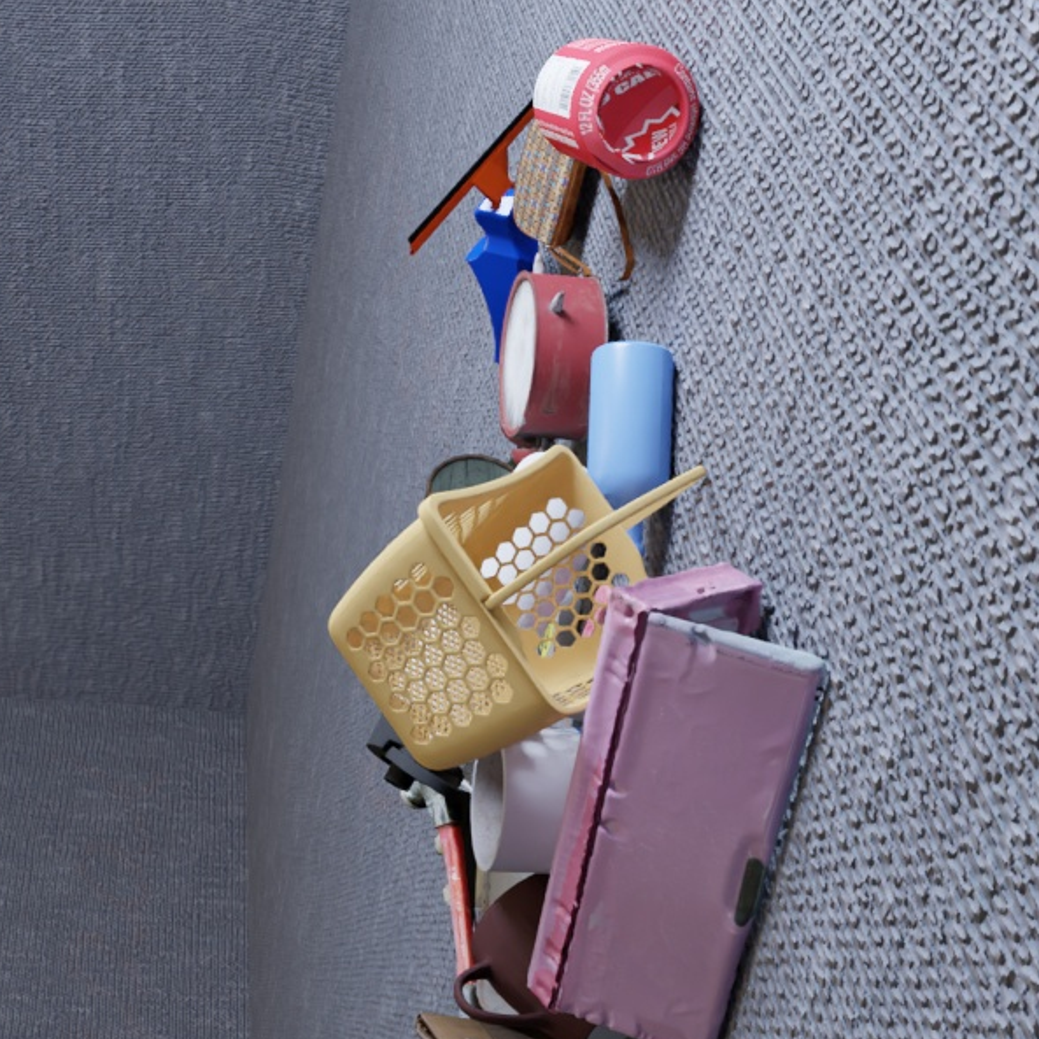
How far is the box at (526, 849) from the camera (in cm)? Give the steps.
Edge pixels: (541, 731), (495, 1012)
Actual size ≈ 18.7 cm
Size in the image = √((541 − 495)² + (1012 − 731)²) = 285 px
Focal length ≈ 1610 px
Distance = focal length × actual size / size in the image = 1610 × 18.7 / 285 = 105.6 cm
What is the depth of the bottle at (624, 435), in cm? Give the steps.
Edge pixels: (623, 341), (623, 506)
Actual size ≈ 9.6 cm
Size in the image = 506 − 341 = 165 px
Distance = focal length × actual size / size in the image = 1610 × 9.6 / 165 = 93.7 cm
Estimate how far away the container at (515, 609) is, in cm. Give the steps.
Edge pixels: (567, 447), (410, 754)
Actual size ≈ 17.9 cm
Size in the image = √((567 − 410)² + (754 − 447)²) = 345 px
Distance = focal length × actual size / size in the image = 1610 × 17.9 / 345 = 83.5 cm
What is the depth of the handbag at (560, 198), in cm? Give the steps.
Edge pixels: (520, 153), (633, 271)
Actual size ≈ 11.3 cm
Size in the image = √((633 − 520)² + (271 − 153)²) = 163 px
Distance = focal length × actual size / size in the image = 1610 × 11.3 / 163 = 111.6 cm
